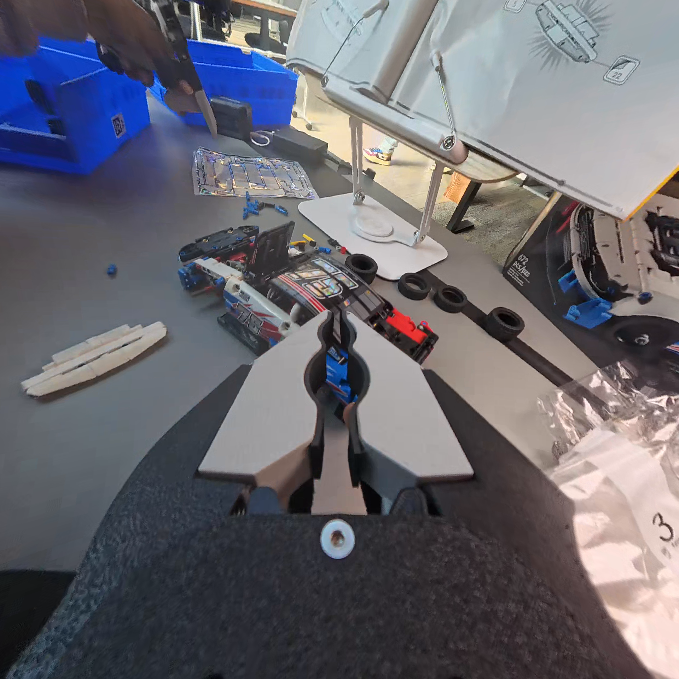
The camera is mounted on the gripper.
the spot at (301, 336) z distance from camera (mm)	111
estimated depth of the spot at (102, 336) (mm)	250
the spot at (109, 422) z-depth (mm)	212
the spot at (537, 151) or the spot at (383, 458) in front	spot at (383, 458)
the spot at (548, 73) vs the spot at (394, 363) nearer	spot at (394, 363)
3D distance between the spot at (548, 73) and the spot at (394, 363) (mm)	321
